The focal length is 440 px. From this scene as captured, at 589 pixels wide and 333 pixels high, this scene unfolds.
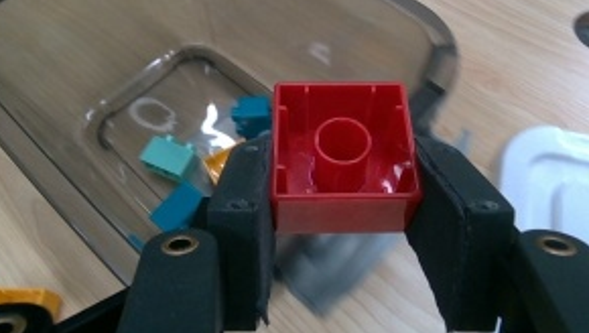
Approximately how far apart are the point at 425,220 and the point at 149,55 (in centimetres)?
31.2

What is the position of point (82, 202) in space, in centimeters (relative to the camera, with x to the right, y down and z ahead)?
(-7.5, 1.2, 15.8)

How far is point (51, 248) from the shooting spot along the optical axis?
0.286 meters

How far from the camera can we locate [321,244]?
0.529 ft

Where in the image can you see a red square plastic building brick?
(344,155)

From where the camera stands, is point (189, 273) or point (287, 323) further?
point (287, 323)

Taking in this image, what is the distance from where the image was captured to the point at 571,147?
0.940 ft

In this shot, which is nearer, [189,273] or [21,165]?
[189,273]

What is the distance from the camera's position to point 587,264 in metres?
0.062

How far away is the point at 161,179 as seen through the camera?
0.302 metres

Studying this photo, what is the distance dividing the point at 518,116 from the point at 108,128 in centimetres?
29.6

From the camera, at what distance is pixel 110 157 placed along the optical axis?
0.313 meters

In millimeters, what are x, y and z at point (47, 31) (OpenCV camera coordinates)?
(-155, -85, 276)

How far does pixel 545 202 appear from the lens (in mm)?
275

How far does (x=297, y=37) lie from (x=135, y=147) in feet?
0.459

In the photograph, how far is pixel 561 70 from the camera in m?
0.328

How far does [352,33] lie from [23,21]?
195mm

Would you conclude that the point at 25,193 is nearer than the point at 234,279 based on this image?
No
